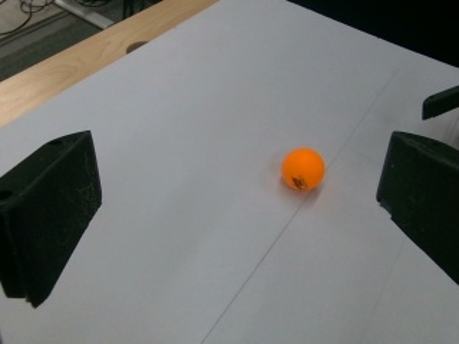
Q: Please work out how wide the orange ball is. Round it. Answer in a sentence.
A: It measures about 4 cm.
